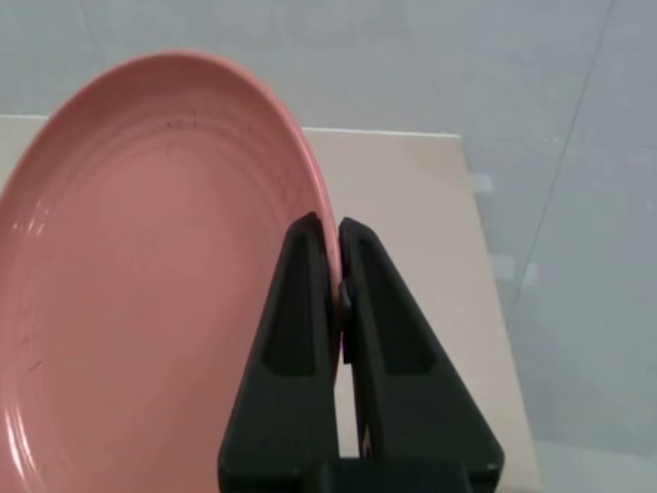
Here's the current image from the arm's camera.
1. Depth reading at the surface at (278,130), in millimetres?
131 millimeters
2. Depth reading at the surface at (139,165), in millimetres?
166 millimeters
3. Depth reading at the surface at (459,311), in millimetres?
454 millimeters
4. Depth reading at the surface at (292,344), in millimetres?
83 millimeters
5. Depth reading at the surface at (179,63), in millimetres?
147 millimeters
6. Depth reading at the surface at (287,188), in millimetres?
135 millimeters
